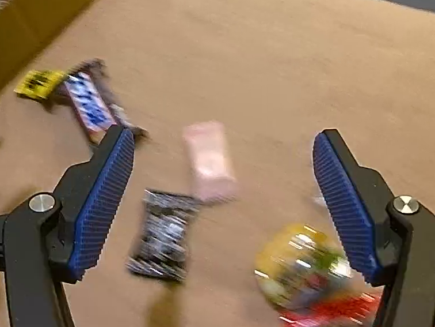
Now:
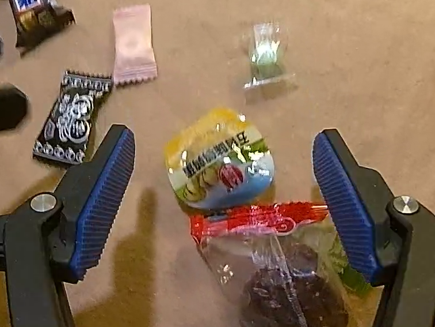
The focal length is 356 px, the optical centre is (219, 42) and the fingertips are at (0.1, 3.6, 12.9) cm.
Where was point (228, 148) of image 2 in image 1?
[310, 258]
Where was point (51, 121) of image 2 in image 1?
[142, 240]
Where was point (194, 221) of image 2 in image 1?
[286, 318]
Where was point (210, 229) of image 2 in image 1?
[300, 323]
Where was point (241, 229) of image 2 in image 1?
[324, 319]
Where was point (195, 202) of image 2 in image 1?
[289, 305]
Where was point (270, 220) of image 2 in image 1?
[349, 311]
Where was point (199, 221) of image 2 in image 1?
[291, 317]
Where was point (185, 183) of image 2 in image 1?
[281, 291]
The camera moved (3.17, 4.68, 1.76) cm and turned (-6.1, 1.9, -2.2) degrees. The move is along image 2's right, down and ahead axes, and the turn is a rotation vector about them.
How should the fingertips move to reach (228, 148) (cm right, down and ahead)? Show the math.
In image 1: (310, 258)
Lens distortion: too large to triangulate
Depth by eye ≈ 13.4 cm
Right of the camera = (x - centre x) · depth / focal length = (228 - 219) · 13.4 / 356 = 0.3 cm
Down from the camera = (y - centre y) · depth / focal length = (148 - 42) · 13.4 / 356 = 4.0 cm
Offset = (right, down, depth) - fingertips = (0.3, 4.0, 13.4) - (0.1, 3.6, 12.9) = (0.2, 0.4, 0.5) cm
Would the fingertips close on that exact spot? yes
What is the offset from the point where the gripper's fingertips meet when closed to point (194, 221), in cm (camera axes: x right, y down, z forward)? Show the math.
In image 1: (286, 318)
Lens distortion: too large to triangulate
Depth by eye ≈ 12.0 cm
Right of the camera ≈ -1.0 cm
Down from the camera ≈ 6.7 cm
Offset = (right, down, depth) - fingertips = (-1.0, 6.7, 12.0) - (0.1, 3.6, 12.9) = (-1.1, 3.1, -0.9) cm
Would the fingertips close on that exact spot? no
